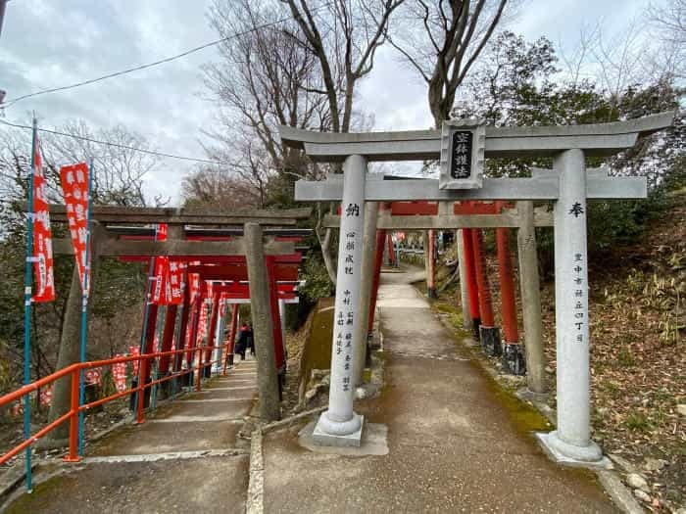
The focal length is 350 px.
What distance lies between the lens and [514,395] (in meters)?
5.47

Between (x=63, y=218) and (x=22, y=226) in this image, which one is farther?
(x=22, y=226)

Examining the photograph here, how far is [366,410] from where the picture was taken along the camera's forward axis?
498 centimetres

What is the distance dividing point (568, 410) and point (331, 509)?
2.70m

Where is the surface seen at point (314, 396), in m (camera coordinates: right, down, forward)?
(-0.48, 2.31, 5.78)

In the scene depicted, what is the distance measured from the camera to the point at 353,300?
4.12 metres

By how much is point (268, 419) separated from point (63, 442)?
8.37 feet

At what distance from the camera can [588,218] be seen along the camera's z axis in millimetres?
8766

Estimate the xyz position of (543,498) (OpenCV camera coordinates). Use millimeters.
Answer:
(1741, 2103, 3031)

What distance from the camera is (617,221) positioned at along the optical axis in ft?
29.0

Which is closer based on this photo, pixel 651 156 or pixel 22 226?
pixel 22 226

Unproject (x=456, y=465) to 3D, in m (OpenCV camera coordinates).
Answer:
(1.14, 2.11, 3.53)

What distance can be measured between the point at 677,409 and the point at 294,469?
16.2 ft

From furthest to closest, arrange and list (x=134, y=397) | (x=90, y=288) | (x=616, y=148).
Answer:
1. (x=134, y=397)
2. (x=90, y=288)
3. (x=616, y=148)

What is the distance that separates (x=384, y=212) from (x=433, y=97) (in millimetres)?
5375

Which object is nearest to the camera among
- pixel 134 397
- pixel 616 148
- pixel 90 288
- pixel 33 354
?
pixel 616 148

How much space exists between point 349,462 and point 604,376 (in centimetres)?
483

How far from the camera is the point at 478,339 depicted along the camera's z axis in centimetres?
862

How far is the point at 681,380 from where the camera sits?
5.28 metres

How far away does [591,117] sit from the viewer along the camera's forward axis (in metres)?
9.17

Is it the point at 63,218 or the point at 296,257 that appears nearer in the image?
the point at 63,218

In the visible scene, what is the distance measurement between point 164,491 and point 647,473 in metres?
4.60

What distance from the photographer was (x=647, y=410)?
15.1ft
